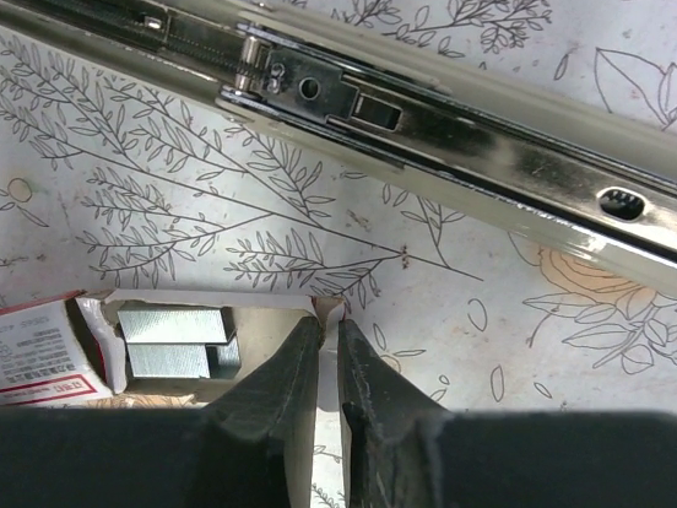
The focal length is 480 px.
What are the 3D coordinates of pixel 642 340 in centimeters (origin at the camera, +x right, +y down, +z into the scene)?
(8.7, 2.5, 13.7)

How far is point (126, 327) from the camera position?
0.15m

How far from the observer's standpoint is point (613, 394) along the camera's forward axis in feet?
0.47

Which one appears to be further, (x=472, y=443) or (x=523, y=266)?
(x=523, y=266)

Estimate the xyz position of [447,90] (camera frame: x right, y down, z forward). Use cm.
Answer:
(2.2, -3.4, 10.1)

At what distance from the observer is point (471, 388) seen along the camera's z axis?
0.495ft

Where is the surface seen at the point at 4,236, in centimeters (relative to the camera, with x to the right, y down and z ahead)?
(-11.4, -0.6, 16.0)

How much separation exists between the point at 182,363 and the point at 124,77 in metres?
0.09

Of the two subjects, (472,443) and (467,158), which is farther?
(467,158)

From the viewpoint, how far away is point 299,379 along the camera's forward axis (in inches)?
3.68

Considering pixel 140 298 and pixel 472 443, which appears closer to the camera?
pixel 472 443

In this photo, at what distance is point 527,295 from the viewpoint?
13.8 centimetres

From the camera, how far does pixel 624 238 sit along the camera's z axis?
0.10 m

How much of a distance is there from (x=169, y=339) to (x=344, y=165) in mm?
80

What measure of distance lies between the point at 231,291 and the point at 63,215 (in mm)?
60

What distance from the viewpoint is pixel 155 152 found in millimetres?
143

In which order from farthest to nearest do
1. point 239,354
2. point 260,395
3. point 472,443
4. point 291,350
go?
point 239,354, point 291,350, point 260,395, point 472,443

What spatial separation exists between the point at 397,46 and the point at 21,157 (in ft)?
0.40

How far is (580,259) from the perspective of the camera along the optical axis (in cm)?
13.2

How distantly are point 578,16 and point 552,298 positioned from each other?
0.07m

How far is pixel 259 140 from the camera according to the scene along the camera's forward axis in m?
0.14

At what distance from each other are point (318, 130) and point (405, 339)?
0.243 ft

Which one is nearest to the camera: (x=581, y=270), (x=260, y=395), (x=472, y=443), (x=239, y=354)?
(x=472, y=443)
